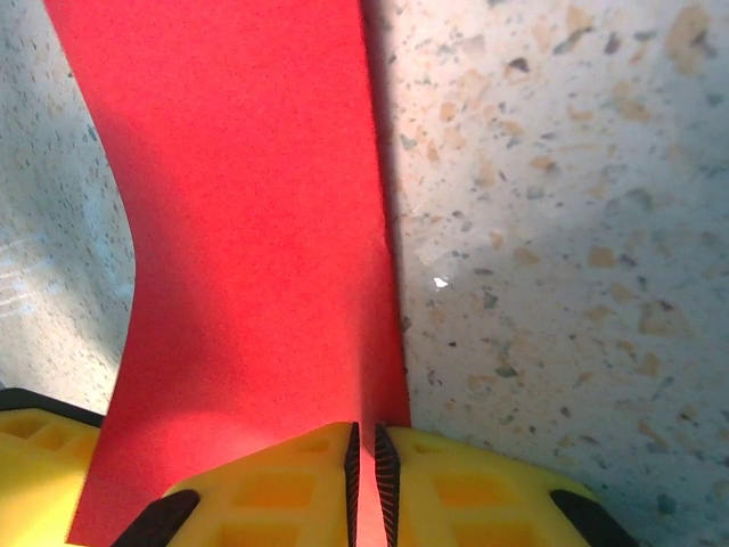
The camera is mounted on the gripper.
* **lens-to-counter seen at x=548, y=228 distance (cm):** 5.7
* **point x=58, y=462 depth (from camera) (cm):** 12.7
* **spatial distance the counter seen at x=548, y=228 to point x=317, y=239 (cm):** 4.0
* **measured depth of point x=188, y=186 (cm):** 9.9
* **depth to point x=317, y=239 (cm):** 8.1
